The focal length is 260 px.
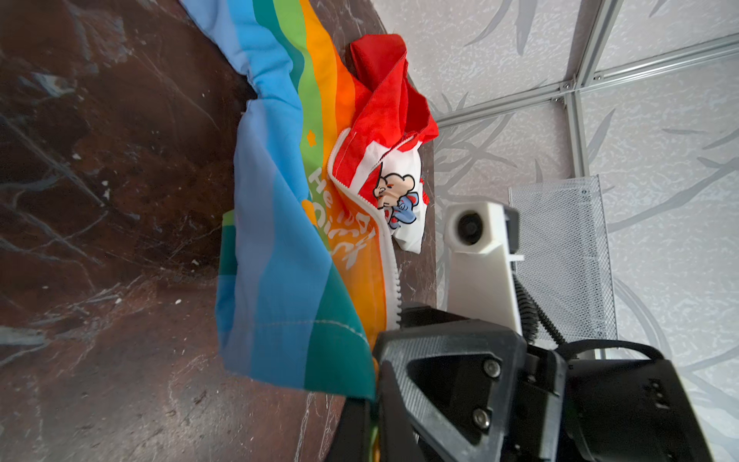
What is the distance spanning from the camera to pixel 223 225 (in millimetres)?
181

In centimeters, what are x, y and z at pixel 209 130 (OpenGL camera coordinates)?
(-12.1, 7.1, -19.6)

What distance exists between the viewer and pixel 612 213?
2.099ft

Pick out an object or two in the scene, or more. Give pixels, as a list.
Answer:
- white zipper (394, 275)

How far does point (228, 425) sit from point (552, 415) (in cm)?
21.6

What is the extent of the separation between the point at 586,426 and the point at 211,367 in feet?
0.813

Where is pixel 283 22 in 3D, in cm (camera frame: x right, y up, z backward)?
(-8.2, 18.9, -25.1)

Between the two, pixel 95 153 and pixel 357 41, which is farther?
pixel 357 41

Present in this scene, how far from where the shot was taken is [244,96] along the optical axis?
22.6cm

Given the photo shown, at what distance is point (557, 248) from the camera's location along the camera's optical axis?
0.669 m

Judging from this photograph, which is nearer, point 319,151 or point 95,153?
point 95,153

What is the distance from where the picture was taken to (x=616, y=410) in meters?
0.149

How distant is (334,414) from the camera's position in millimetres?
308

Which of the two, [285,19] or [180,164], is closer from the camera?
[180,164]

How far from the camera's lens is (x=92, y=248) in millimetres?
139

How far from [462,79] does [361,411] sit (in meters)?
0.802

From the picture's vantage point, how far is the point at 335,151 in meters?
0.282

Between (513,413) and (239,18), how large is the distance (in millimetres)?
313
